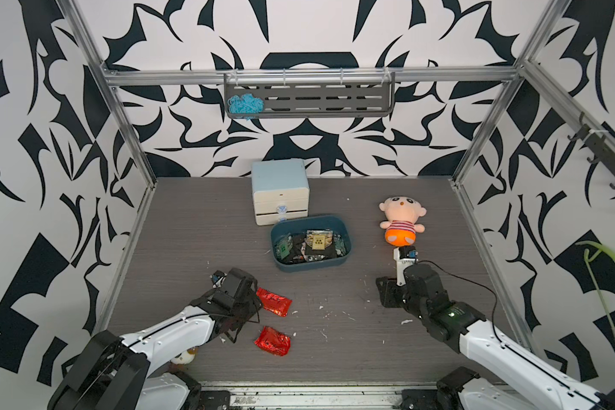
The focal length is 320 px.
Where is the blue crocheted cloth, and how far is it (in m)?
(247, 105), 0.925 m
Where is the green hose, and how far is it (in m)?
(589, 254), 0.719 m
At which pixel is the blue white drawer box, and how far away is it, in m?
(281, 189), 0.984 m
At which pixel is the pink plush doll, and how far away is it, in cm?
(401, 227), 101.1 cm
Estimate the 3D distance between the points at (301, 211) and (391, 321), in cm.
42.1
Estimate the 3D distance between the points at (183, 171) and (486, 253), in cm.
109.9
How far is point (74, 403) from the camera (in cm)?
42.3
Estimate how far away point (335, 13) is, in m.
0.826
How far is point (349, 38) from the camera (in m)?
0.879
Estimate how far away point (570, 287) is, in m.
0.767
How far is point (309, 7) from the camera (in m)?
0.816
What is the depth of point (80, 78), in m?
0.878
